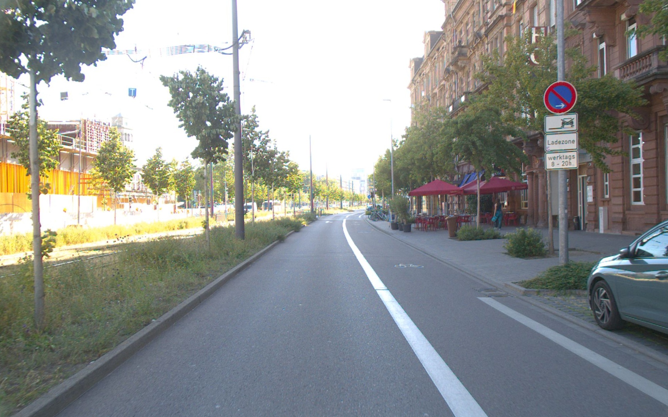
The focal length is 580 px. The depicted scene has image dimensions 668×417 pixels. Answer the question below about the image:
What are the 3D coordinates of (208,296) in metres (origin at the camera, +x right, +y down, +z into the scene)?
(-2.12, 1.41, 9.78)

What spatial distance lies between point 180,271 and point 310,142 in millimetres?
58874

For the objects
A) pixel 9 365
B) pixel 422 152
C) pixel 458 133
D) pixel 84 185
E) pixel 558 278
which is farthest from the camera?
pixel 84 185

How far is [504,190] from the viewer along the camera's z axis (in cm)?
3208

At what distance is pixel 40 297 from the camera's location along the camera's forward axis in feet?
24.2

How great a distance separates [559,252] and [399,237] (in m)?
12.6

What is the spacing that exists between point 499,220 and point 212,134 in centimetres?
1923

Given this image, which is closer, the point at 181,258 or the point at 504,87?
the point at 181,258

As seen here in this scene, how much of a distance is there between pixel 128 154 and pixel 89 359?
32.5 meters

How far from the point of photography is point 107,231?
31.5 meters

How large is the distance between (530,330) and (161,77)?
12.4 m

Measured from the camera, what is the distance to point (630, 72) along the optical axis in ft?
63.6

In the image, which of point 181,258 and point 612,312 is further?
point 181,258

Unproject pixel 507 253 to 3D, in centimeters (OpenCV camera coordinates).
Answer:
(547, 134, 1809)

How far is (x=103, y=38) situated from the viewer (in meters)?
6.63

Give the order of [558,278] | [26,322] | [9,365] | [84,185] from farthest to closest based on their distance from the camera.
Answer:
[84,185], [558,278], [26,322], [9,365]

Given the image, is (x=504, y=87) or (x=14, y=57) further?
(x=504, y=87)

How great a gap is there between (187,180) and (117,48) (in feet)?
166

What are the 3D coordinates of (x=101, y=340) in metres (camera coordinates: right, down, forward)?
(-2.38, 1.29, 5.95)

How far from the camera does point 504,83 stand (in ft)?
56.9

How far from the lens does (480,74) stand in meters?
17.6

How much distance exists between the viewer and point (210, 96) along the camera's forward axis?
16.1m

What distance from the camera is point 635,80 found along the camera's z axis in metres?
18.9
